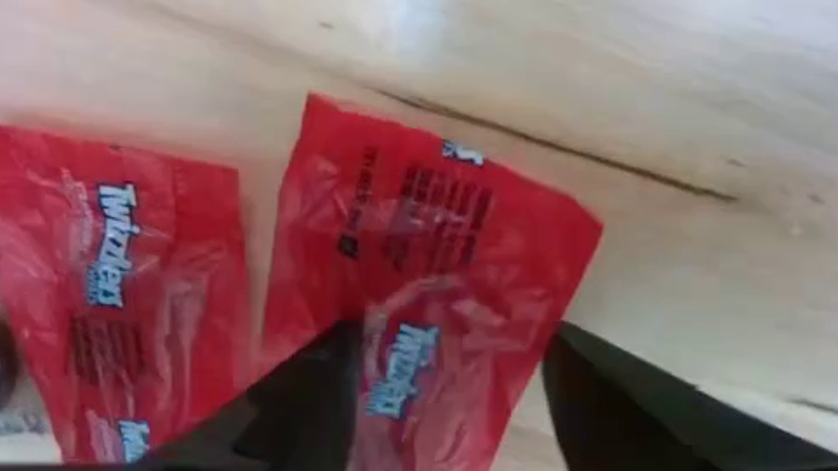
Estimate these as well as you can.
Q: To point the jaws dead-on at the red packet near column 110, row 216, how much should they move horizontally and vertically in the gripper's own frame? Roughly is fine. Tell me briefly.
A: 62 mm to the left and 28 mm up, roughly.
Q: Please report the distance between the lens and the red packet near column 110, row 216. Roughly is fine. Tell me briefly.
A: 96 mm from the camera.
